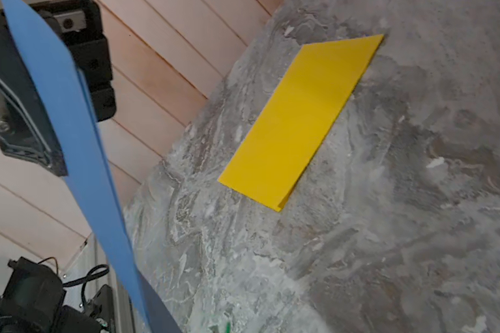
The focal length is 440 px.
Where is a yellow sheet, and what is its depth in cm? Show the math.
Location: (309, 98)
Edge pixels: (248, 196), (342, 40)
Size in pixels = √((342 - 248)² + (196 - 40)²) = 182 px
Physical size ≈ 20.8 cm
Distance = focal length × physical size / size in pixels = 440 × 20.8 / 182 = 50.3 cm
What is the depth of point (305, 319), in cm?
34.2
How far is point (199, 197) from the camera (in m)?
0.600
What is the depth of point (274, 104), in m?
0.571
